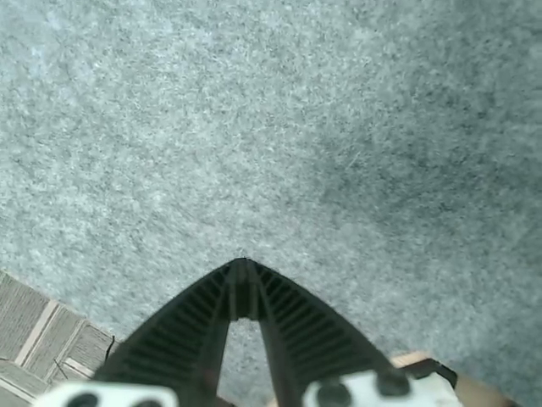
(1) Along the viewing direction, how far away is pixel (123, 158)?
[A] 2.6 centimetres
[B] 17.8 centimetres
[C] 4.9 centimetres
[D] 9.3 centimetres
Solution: B
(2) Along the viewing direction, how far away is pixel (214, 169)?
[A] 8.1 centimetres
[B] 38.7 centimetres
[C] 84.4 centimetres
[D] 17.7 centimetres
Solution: D
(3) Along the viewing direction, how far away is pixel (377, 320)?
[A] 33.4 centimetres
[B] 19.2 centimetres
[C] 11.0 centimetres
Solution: B
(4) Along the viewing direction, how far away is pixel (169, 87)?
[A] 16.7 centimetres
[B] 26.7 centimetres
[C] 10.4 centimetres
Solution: A
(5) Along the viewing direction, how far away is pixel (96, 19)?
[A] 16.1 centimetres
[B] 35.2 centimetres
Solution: A
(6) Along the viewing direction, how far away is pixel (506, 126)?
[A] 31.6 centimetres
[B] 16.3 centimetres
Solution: B
